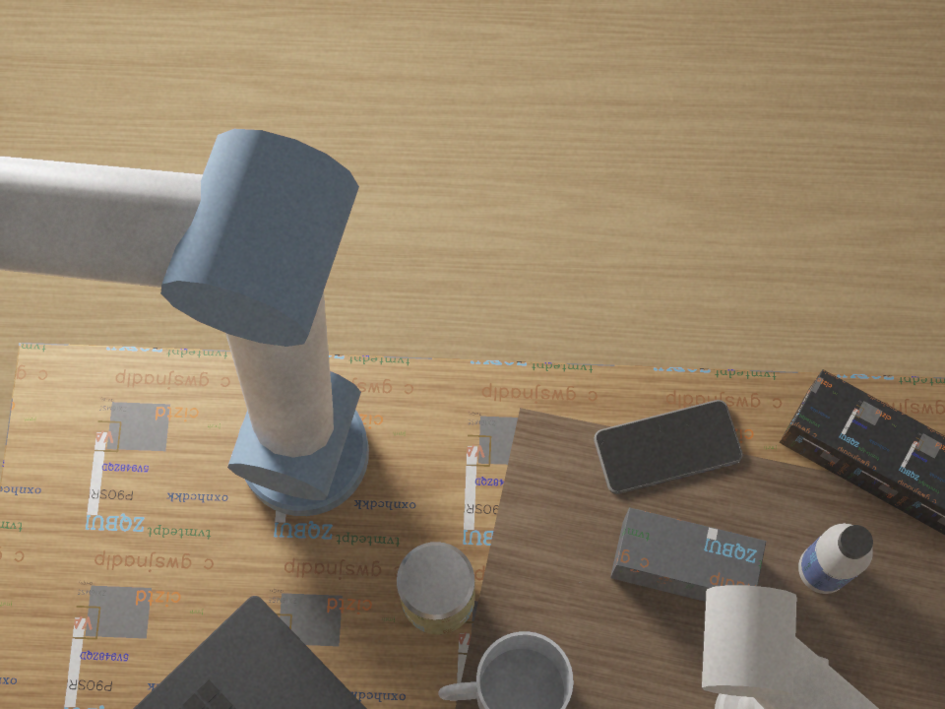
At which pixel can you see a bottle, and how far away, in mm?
(836, 557), 1480 mm

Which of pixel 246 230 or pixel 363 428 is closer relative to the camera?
pixel 246 230

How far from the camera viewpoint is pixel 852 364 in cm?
238.9

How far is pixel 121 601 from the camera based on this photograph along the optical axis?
159.1cm

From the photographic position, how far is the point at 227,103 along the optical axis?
2526 millimetres

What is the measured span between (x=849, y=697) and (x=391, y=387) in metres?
0.696

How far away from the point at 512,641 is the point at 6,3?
158.8cm

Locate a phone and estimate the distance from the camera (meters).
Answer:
(667, 447), 1.628 meters

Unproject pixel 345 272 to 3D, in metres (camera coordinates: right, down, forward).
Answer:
(-0.197, -0.127, 2.437)

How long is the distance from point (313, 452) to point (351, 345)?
912 mm

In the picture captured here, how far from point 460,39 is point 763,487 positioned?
118.4cm

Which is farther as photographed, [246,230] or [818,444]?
[818,444]

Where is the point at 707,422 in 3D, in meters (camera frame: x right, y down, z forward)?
(0.244, 0.071, 1.636)

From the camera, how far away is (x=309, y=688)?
61.09 inches

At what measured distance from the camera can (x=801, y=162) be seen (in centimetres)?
249.2

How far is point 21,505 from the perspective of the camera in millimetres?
1621

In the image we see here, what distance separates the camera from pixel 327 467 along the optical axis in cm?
151.0

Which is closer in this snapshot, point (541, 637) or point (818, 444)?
point (541, 637)

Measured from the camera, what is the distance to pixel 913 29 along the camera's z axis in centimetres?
256.4
